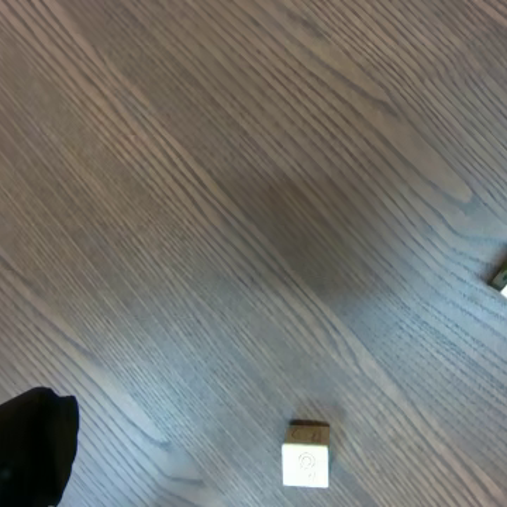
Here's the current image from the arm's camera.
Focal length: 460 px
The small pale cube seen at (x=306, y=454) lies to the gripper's right.
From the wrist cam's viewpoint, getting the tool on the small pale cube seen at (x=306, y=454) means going down.
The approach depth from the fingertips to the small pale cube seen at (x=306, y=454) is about 14.3 cm.
